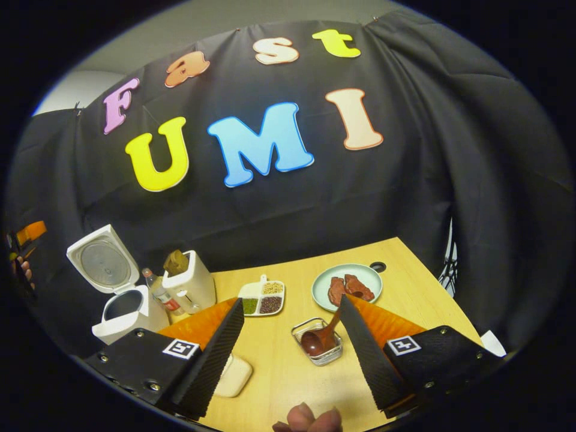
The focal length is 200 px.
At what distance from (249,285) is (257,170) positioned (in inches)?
17.93

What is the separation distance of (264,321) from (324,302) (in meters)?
0.17

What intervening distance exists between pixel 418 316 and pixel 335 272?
0.975 ft

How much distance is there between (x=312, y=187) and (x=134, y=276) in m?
0.73

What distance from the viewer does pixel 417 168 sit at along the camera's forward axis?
650 mm

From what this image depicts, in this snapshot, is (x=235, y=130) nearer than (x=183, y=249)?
Yes

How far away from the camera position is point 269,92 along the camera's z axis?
57.6cm

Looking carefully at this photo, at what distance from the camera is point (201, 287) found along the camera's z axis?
0.51 meters

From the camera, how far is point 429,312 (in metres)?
0.31

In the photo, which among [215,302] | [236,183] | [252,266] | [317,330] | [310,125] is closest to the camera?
[317,330]

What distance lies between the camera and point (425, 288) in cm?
38.4

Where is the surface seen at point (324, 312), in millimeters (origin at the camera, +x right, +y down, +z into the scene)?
(93, 281, 433)

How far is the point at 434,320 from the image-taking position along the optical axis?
28.2cm

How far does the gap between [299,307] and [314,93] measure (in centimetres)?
81.1

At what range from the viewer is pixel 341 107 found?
594mm

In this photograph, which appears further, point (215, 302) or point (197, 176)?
point (197, 176)

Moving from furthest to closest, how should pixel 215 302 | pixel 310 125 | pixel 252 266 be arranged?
pixel 252 266, pixel 310 125, pixel 215 302

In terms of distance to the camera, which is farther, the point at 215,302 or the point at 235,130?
the point at 235,130

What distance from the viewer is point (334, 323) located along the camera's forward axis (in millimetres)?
273

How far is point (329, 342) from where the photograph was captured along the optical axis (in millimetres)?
265

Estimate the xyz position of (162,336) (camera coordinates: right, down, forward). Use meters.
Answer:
(-0.065, 0.070, 0.064)

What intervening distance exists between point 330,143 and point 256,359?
78.4 centimetres

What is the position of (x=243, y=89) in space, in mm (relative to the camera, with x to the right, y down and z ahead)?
(-170, -548, 567)
